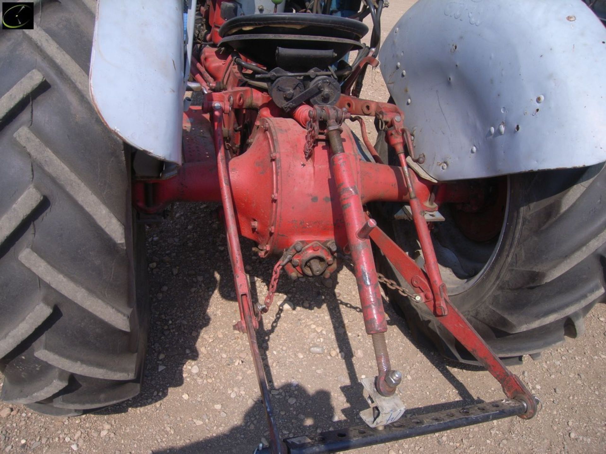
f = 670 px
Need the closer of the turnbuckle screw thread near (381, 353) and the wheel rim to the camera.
The turnbuckle screw thread.

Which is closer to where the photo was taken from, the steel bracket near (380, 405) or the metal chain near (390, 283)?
The steel bracket.

